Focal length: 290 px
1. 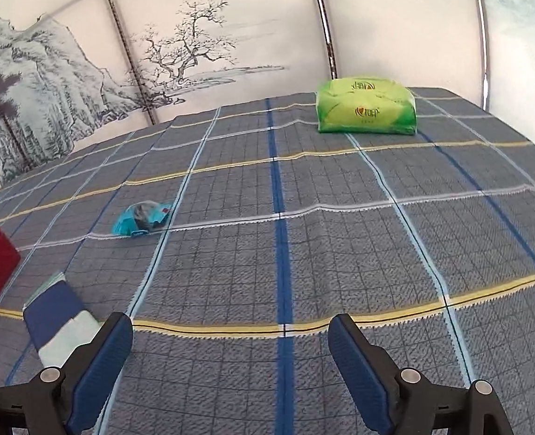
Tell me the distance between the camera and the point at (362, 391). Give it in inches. Around 2.9 inches.
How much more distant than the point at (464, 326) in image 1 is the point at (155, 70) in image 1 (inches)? Around 19.8 inches.
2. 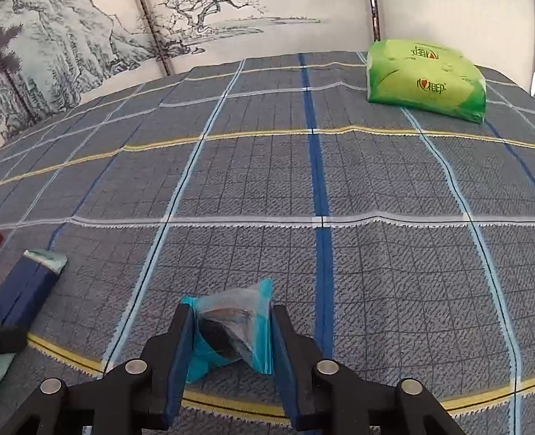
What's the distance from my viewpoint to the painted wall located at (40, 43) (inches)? Around 19.1 inches.
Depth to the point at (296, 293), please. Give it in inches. Around 5.5 inches.
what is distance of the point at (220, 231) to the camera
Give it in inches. Around 6.9 inches.
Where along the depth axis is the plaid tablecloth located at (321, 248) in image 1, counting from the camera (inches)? Around 8.0 inches.
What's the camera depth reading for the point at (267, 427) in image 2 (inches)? Around 3.7 inches.
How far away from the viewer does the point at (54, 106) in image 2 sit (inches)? Around 25.0 inches.
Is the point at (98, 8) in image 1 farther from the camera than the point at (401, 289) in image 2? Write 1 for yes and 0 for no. 1
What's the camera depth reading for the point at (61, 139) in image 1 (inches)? Around 27.5 inches.
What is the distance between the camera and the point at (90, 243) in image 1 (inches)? Around 10.3 inches.
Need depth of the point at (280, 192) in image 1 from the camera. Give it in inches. Around 10.7 inches.
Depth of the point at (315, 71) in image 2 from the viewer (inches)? Around 14.5 inches.
